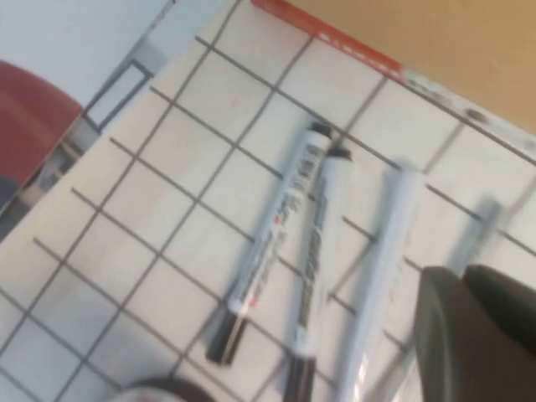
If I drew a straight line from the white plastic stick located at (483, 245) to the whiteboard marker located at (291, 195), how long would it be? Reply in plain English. About 104 mm apart.
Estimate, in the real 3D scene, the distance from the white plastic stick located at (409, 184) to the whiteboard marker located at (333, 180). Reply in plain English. About 40 mm apart.
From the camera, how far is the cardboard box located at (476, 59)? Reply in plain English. That's 259 mm.
